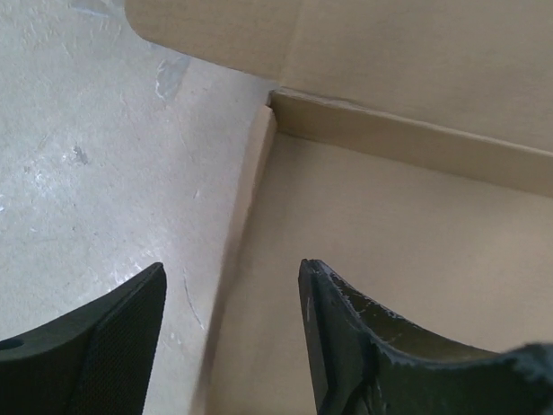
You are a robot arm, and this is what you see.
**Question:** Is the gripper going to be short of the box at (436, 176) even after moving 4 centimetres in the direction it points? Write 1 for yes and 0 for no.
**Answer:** 1

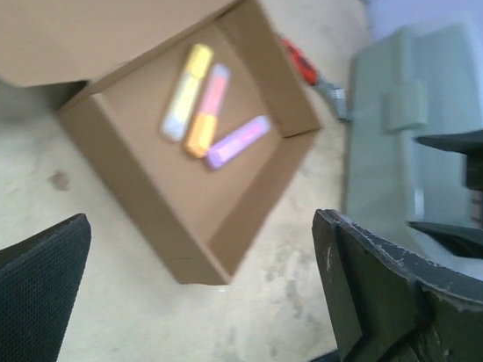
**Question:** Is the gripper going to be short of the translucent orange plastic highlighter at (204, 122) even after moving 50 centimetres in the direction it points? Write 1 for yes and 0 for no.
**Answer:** 0

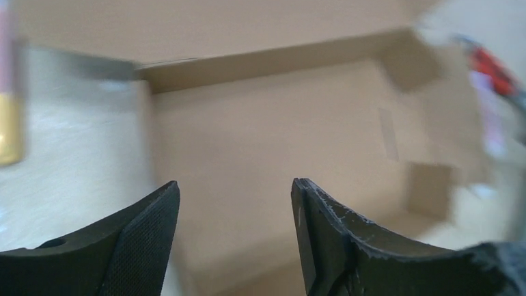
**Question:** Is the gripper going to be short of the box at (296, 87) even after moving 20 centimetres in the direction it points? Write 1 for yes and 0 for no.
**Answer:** 0

